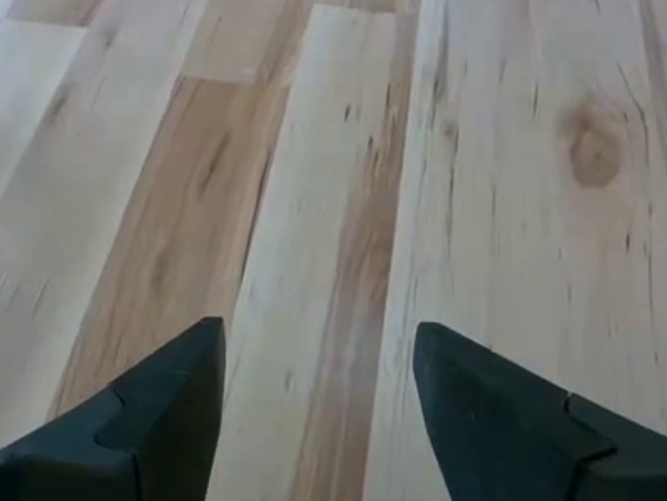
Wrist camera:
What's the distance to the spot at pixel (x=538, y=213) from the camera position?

18.7cm from the camera.

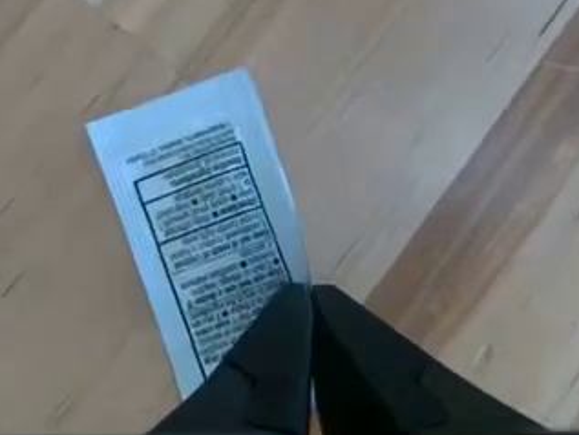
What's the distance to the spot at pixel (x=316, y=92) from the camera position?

10.3cm from the camera.

